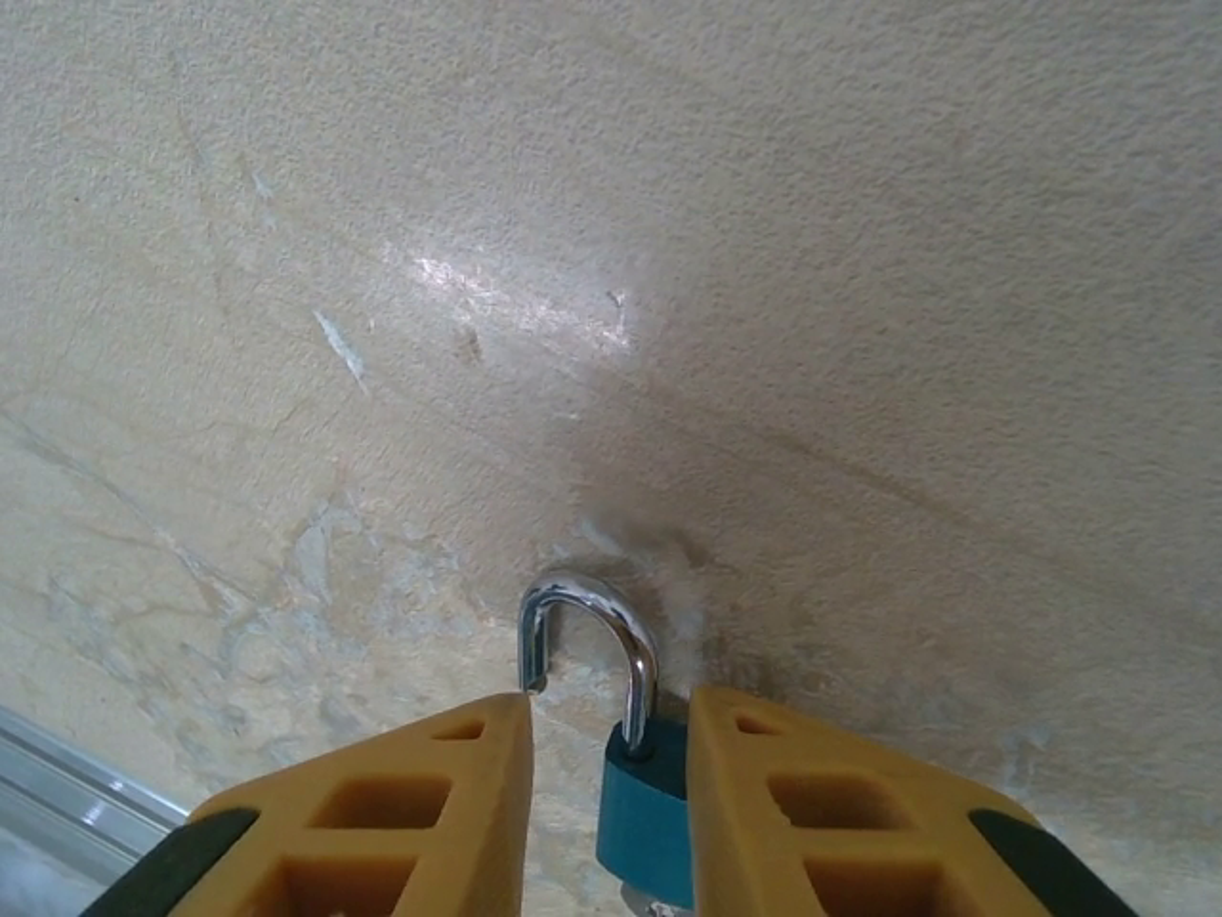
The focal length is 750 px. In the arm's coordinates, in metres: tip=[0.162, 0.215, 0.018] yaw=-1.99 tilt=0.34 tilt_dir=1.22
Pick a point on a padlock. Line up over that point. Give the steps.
Padlock: pixel (642, 849)
Spot straight below the gripper: (635, 710)
Error right in the image ~ 0.003 m
Error up in the image ~ -0.017 m
Image right, in the arm's axes = (cos(yaw), sin(yaw)) = (cos(-1.99), sin(-1.99)) = (-0.407, -0.913)
Image up, in the arm's axes = (-sin(yaw), cos(yaw)) = (0.913, -0.407)
Move = error right * image right + error up * image up = 0.003 * (-0.407, -0.913) + (-0.017) * (0.913, -0.407) = (-0.017, 0.004) m
Target = tip + move = (0.162, 0.215) + (-0.017, 0.004) = (0.145, 0.219) m
Distance to move = sqrt((-0.017)**2 + 0.004**2) = 0.017 m
Lined up already (within 0.02 m)? 0.017 < 0.02, so yes
